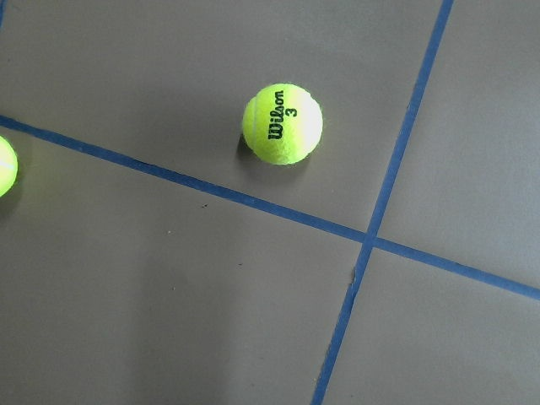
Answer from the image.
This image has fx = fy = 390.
Q: For this image, determine the depth of the surface at 83,21. A rough figure will do. Tell me briefly.
A: 37cm, roughly.
Q: How far is the surface at 364,360 away from the surface at 240,184? A rough figure will do. Tell me briefly.
A: About 20cm, straight-line.
Q: How far is the surface at 83,21 away from the surface at 164,45? A rough figure will do. Tell me briefly.
A: 8cm
Q: What's the camera's distance to the surface at 441,362? A rough figure will do. Tell me briefly.
A: Close to 37cm.
Q: Camera-to-surface at 146,35 range? A rough figure will do. Tell me briefly.
A: It's about 37cm away.
Q: Looking at this photo, what's the depth of the surface at 364,360? A rough figure will do. Tell me briefly.
A: It's about 37cm away.
